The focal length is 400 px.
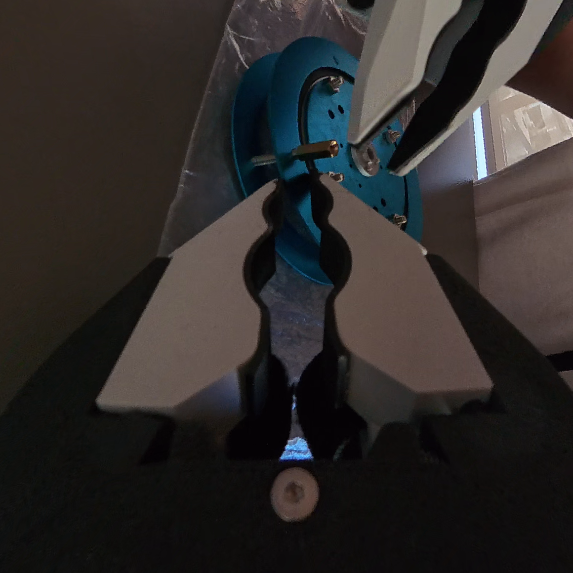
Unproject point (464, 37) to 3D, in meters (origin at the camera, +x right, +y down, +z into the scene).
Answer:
(0.066, -0.092, 0.129)

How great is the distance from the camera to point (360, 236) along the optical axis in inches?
3.96

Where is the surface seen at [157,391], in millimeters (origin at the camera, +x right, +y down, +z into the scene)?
(-21, 16, 71)

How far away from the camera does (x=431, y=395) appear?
0.07m

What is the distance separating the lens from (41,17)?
0.11m

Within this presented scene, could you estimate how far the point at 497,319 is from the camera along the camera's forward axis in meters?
0.08

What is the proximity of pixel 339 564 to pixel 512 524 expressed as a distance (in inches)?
0.83

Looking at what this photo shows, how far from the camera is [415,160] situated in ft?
0.44

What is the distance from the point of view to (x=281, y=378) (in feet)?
0.52

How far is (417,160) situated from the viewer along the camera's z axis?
0.444 ft

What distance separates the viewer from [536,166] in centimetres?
34.5

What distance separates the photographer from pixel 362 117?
0.12 metres

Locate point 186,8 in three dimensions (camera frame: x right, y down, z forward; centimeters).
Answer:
(-4.0, -11.4, 14.6)
